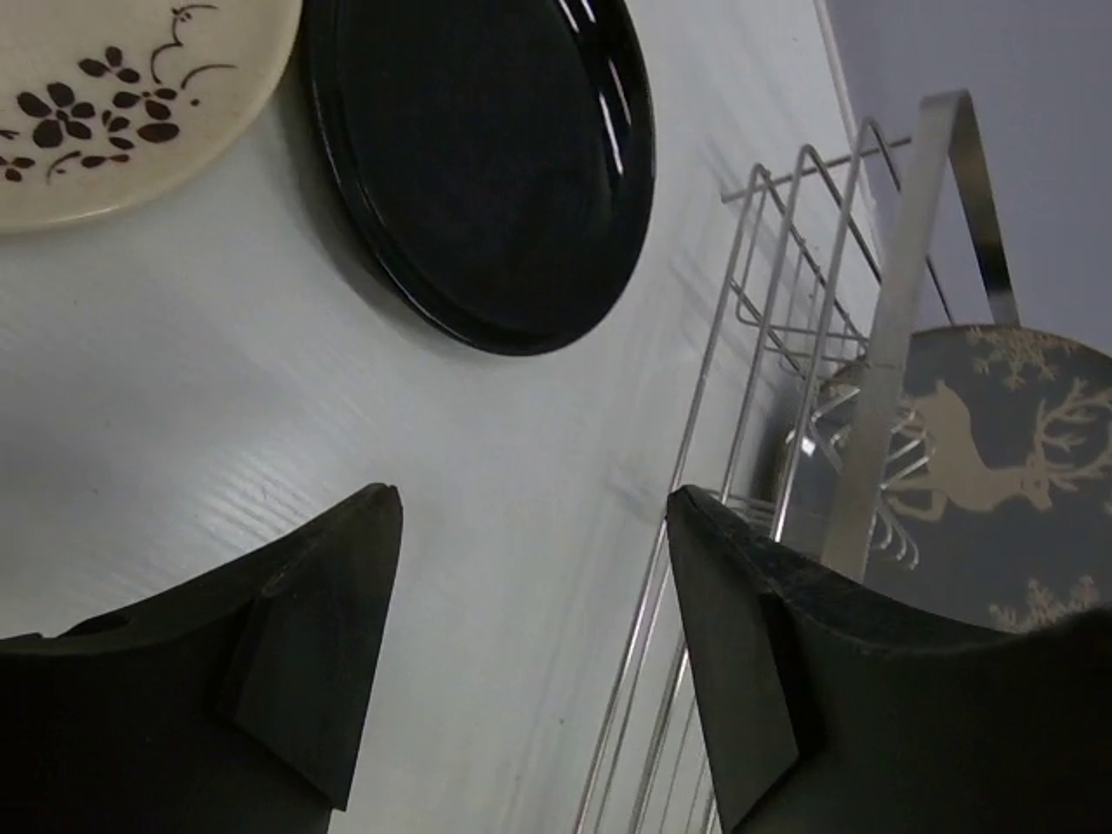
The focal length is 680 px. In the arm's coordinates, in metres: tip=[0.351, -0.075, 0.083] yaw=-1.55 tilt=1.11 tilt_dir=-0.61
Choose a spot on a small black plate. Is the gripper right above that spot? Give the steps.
Small black plate: at (483, 125)
Going straight down, the gripper lands at: (341, 470)
Offset right in the picture ≈ 0.051 m
Offset up in the picture ≈ 0.109 m
Picture right, in the arm's axes = (cos(yaw), sin(yaw)) = (cos(-1.55), sin(-1.55)) = (0.021, -1.000)
Picture up, in the arm's axes = (-sin(yaw), cos(yaw)) = (1.000, 0.021)
Move = offset right × picture right + offset up × picture up = 0.051 × (0.021, -1.000) + 0.109 × (1.000, 0.021) = (0.110, -0.049) m
Goal = tip + move = (0.351, -0.075) + (0.110, -0.049) = (0.461, -0.124) m
Distance to move = √(0.110² + (-0.049)²) = 0.120 m
Lined up (within 0.02 m)? 0.120 ≥ 0.02, so no
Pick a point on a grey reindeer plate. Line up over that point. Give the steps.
Grey reindeer plate: at (1005, 513)
Going straight down, the gripper lands at: (341, 470)
Offset right in the picture ≈ 0.312 m
Offset up in the picture ≈ -0.049 m
Picture right, in the arm's axes = (cos(yaw), sin(yaw)) = (cos(-1.55), sin(-1.55)) = (0.021, -1.000)
Picture up, in the arm's axes = (-sin(yaw), cos(yaw)) = (1.000, 0.021)
Move = offset right × picture right + offset up × picture up = 0.312 × (0.021, -1.000) + (-0.049) × (1.000, 0.021) = (-0.042, -0.313) m
Goal = tip + move = (0.351, -0.075) + (-0.042, -0.313) = (0.309, -0.388) m
Distance to move = √((-0.042)² + (-0.313)²) = 0.316 m
Already lined up (within 0.02 m)? 0.316 ≥ 0.02, so no
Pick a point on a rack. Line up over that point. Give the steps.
Rack: at (793, 317)
Going straight down, the gripper lands at: (341, 470)
Offset right in the picture ≈ 0.322 m
Offset up in the picture ≈ 0.060 m
Picture right, in the arm's axes = (cos(yaw), sin(yaw)) = (cos(-1.55), sin(-1.55)) = (0.021, -1.000)
Picture up, in the arm's axes = (-sin(yaw), cos(yaw)) = (1.000, 0.021)
Move = offset right × picture right + offset up × picture up = 0.322 × (0.021, -1.000) + 0.060 × (1.000, 0.021) = (0.067, -0.321) m
Goal = tip + move = (0.351, -0.075) + (0.067, -0.321) = (0.418, -0.396) m
Distance to move = √(0.067² + (-0.321)²) = 0.328 m
Already lined up (within 0.02 m)? 0.328 ≥ 0.02, so no
